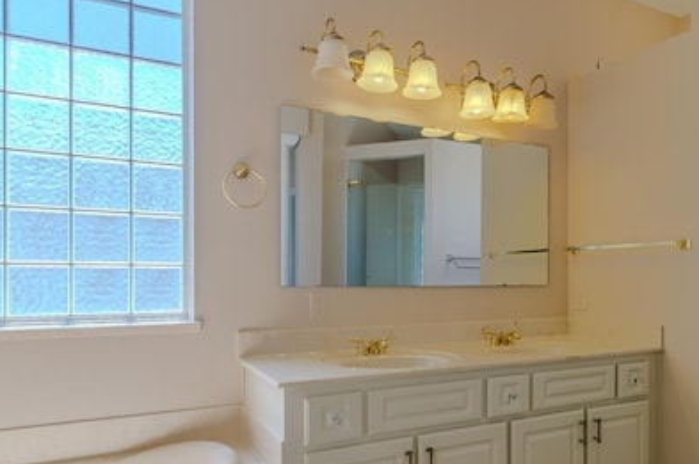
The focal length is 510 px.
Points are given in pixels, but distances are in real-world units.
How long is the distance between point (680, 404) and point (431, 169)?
1582 millimetres

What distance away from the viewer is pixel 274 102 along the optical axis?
2.21 m

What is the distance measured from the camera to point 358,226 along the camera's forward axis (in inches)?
91.1

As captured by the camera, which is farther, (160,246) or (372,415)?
(160,246)

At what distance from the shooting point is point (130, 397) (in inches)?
74.2

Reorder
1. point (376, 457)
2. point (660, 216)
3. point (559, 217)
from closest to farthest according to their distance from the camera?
1. point (376, 457)
2. point (660, 216)
3. point (559, 217)

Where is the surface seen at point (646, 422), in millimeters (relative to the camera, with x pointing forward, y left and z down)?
(2214, -1368, 878)

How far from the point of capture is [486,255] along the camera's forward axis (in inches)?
103

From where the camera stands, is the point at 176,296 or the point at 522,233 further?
the point at 522,233

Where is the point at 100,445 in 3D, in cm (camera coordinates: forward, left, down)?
(182, 91, 78)

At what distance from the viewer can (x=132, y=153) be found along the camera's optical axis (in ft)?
6.84

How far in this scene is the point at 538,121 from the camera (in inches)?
103

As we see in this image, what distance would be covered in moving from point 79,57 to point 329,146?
102 centimetres

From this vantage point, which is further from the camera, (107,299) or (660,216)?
(660,216)

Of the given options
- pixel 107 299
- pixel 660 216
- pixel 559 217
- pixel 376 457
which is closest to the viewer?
pixel 376 457

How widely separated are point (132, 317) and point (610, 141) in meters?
2.46

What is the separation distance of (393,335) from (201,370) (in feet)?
2.83

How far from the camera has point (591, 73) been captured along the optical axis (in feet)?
9.22

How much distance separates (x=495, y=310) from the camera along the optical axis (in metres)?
2.62

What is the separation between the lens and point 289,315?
7.10 ft

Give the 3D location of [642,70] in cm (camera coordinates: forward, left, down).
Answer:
(250, -143, -78)

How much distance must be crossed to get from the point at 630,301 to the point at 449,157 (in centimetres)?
116

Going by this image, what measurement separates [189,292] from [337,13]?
138cm
